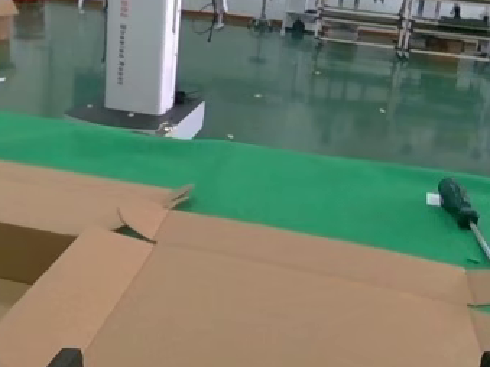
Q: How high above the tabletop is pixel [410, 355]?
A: 4.8 centimetres.
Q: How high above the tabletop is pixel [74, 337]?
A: 4.9 centimetres.
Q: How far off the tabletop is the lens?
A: 26.4 centimetres.
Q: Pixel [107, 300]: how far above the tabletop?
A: 5.0 centimetres.
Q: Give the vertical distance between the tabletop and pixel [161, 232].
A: 5.3 centimetres.
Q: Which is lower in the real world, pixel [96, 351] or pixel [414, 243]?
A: Pixel [414, 243].
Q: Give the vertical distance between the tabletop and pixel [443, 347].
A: 4.8 centimetres.
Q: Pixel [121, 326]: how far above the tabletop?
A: 4.6 centimetres.
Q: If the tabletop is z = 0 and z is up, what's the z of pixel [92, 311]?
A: 5.0 centimetres.
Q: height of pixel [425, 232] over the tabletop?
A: 0.0 centimetres.
